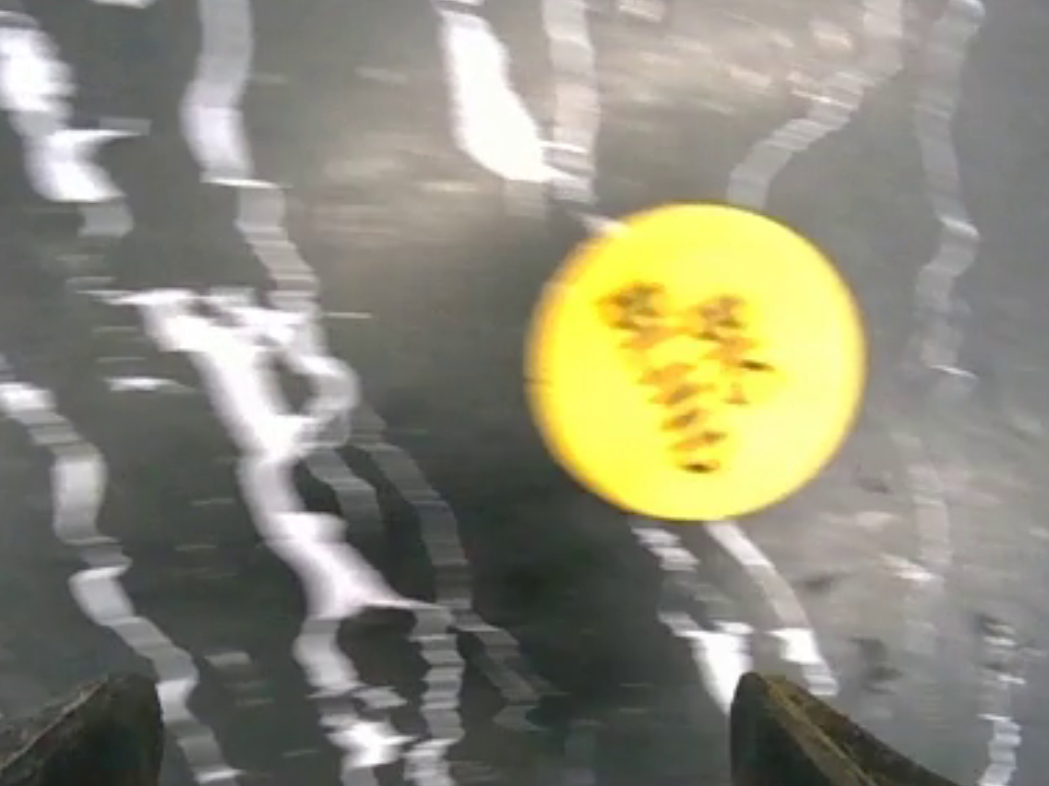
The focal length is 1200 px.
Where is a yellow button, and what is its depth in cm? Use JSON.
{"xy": [698, 333], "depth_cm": 19.1}
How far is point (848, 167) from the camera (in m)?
0.189
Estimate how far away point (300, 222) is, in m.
0.194
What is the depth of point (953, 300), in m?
0.193
